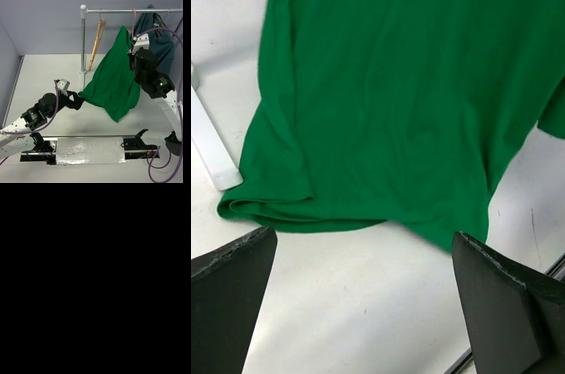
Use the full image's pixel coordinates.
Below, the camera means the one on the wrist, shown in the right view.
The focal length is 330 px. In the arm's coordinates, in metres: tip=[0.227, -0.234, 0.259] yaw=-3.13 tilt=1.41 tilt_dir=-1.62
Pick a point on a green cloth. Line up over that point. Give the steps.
Green cloth: pixel (416, 109)
Going straight down, the gripper lands at: (296, 322)
Error right in the image ≈ 0.108 m
Error up in the image ≈ 0.249 m
Image right, in the arm's axes = (cos(yaw), sin(yaw)) = (cos(-3.13), sin(-3.13)) = (-1.000, -0.012)
Image up, in the arm's axes = (-sin(yaw), cos(yaw)) = (0.012, -1.000)
Move = error right × image right + error up × image up = 0.108 × (-1.000, -0.012) + 0.249 × (0.012, -1.000) = (-0.105, -0.250) m
Target = tip + move = (0.227, -0.234) + (-0.105, -0.250) = (0.122, -0.484) m
Length of the move = √((-0.105)² + (-0.250)²) = 0.271 m
Already lined up (within 0.02 m)? 0.271 ≥ 0.02, so no
